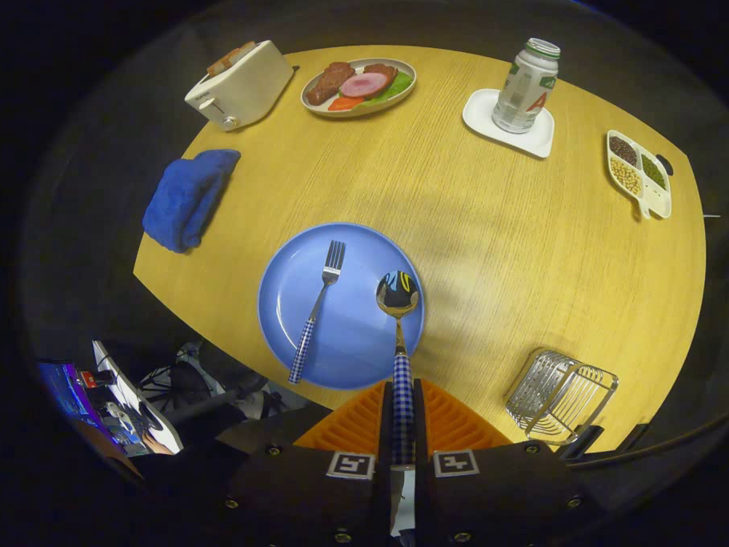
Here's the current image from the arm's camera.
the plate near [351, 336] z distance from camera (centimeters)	31
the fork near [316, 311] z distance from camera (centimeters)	31
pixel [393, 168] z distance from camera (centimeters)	33
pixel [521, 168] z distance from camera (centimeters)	28
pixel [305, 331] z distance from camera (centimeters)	30
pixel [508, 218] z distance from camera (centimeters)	28
